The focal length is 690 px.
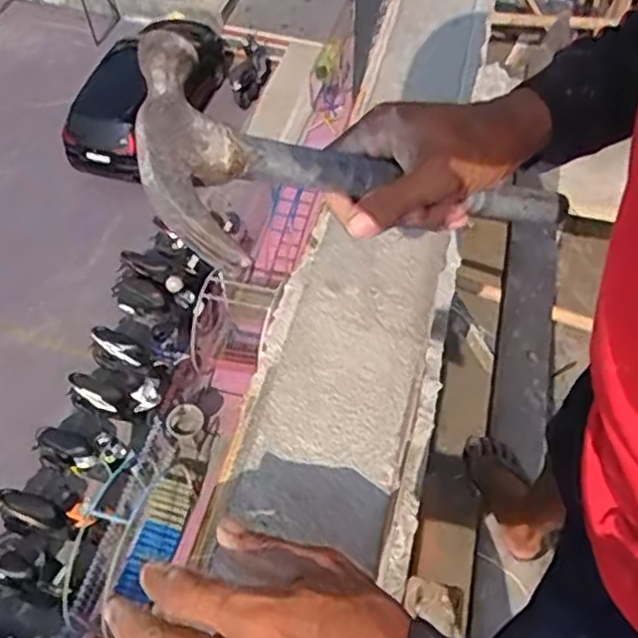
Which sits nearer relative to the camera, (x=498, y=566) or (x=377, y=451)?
(x=377, y=451)

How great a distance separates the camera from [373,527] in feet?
1.549

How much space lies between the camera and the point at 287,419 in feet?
1.696

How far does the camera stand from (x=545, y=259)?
1.632 meters

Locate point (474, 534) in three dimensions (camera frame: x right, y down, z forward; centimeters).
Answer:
(28.8, 39.8, 128.2)

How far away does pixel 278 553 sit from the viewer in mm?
375

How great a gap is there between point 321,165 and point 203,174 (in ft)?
0.242

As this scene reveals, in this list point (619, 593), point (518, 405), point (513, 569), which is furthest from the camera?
point (518, 405)

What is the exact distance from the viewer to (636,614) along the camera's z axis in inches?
18.13

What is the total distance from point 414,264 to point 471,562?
83.7 cm

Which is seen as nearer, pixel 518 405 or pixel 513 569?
pixel 513 569

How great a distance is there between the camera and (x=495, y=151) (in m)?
0.427

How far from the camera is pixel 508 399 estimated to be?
1.424 m

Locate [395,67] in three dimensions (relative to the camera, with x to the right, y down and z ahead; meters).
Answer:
(0.083, -0.274, 0.758)

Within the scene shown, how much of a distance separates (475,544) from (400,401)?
0.853 m

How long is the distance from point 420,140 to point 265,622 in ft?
0.930

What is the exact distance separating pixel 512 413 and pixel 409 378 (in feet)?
3.083

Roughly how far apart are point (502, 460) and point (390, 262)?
86.8 centimetres

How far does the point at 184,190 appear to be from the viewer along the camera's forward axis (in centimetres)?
36.0

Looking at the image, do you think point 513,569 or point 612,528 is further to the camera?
point 513,569

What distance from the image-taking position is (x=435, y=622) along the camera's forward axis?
3.916ft

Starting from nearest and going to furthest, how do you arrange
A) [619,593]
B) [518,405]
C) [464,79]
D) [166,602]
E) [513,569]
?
[166,602] < [619,593] < [464,79] < [513,569] < [518,405]

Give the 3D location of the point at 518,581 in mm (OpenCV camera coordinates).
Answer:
(348, 457, 1207)
